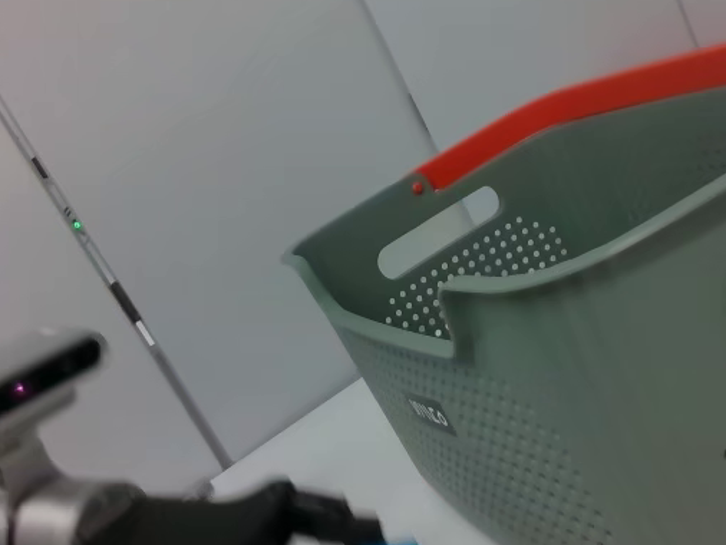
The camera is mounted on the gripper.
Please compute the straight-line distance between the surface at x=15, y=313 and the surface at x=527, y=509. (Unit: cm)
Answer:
About 55.7 cm, straight-line.
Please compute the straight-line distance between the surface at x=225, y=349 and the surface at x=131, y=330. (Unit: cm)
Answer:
About 9.4 cm, straight-line.
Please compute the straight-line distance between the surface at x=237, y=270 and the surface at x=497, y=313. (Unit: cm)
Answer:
About 56.9 cm, straight-line.
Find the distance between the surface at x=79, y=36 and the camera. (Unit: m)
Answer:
0.809 m, roughly.
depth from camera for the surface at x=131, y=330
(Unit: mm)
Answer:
Close to 848 mm.
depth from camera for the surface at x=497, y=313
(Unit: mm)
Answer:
Somewhere near 338 mm.
